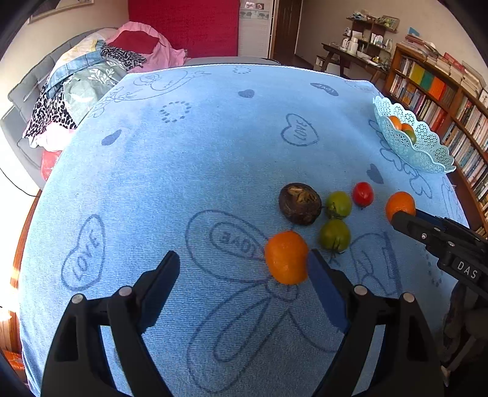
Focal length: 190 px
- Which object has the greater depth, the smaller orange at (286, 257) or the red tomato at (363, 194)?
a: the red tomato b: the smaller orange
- a: the red tomato
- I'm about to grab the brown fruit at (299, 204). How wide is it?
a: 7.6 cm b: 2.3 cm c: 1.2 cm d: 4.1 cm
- d: 4.1 cm
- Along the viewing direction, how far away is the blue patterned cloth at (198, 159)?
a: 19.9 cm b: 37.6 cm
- a: 19.9 cm
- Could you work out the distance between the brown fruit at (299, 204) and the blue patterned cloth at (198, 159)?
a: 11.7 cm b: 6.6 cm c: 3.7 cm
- a: 11.7 cm
